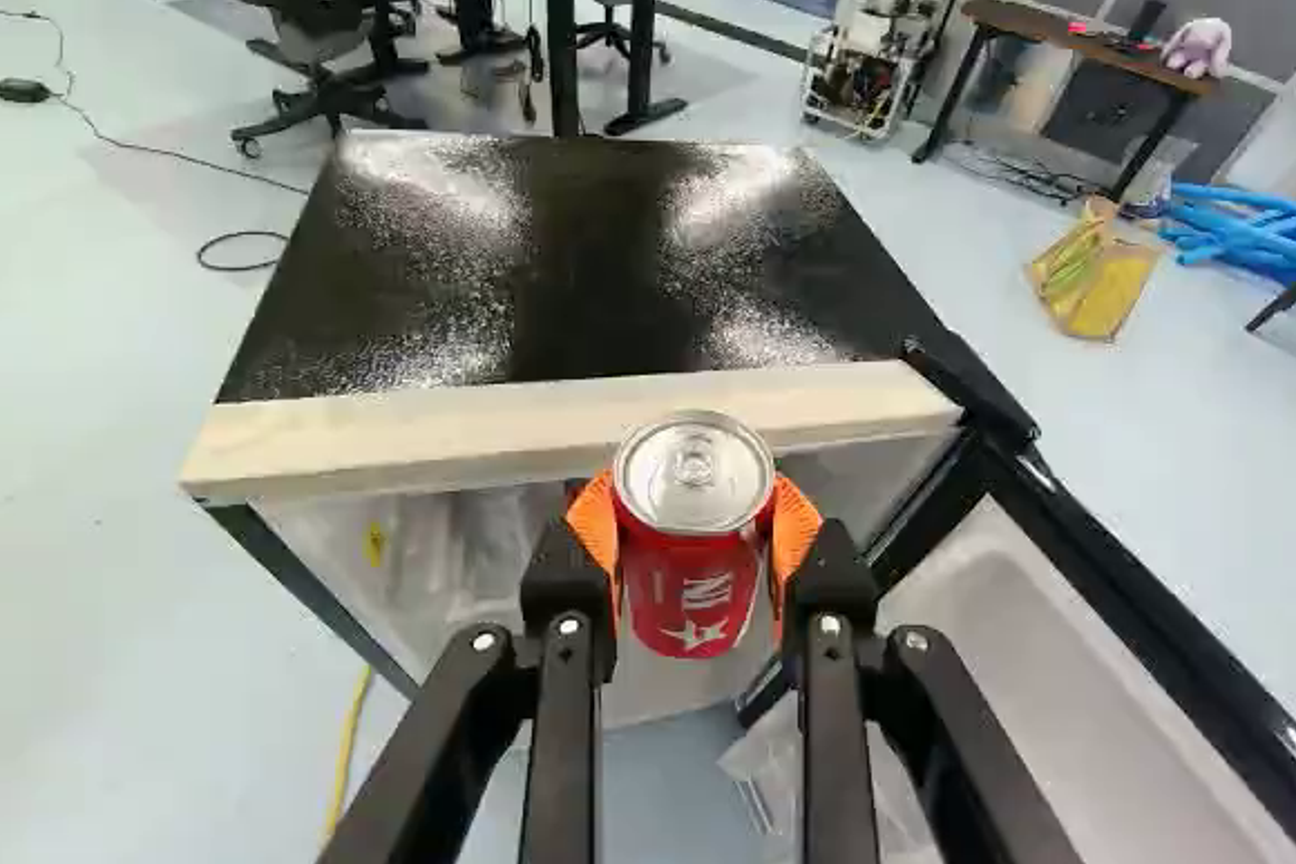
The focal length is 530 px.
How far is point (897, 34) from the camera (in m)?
2.52
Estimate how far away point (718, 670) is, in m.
0.87
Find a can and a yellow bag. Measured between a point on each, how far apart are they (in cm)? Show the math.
Can: at (691, 476), depth ≈ 18.0 cm
Yellow bag: at (1089, 277), depth ≈ 180.1 cm
Gap in the image plane ≈ 142.2 cm
Depth gap = 180.1 - 18.0 = 162.1 cm
Distance = sqrt(gap in the image plane^2 + depth gap^2) = sqrt(142.2^2 + 162.1^2) = 215.6 cm
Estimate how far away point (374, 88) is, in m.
2.11
